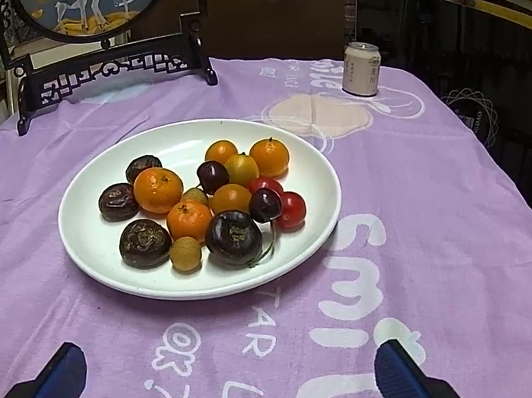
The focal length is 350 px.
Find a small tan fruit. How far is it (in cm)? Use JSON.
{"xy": [186, 253], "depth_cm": 26.0}
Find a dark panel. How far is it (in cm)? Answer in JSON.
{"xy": [458, 45], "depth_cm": 91.8}
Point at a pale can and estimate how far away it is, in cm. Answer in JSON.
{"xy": [360, 69], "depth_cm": 50.8}
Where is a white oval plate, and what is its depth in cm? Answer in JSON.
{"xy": [84, 238], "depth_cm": 28.4}
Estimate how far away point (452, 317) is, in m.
0.222
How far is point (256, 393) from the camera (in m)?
0.201
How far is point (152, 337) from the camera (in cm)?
23.4
